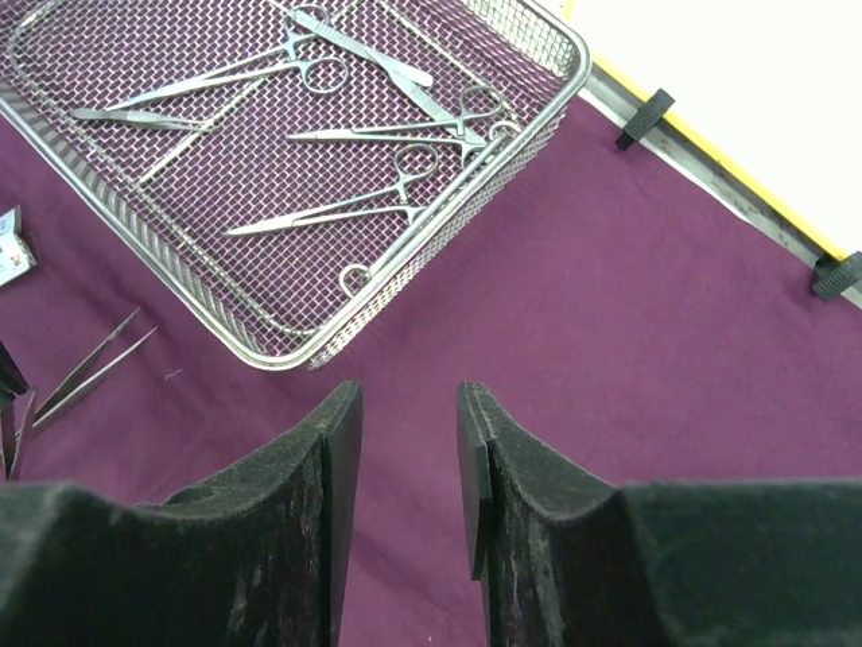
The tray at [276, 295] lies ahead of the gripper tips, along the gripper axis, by 14.0 cm.
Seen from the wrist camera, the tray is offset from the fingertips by 8.7 cm to the left.
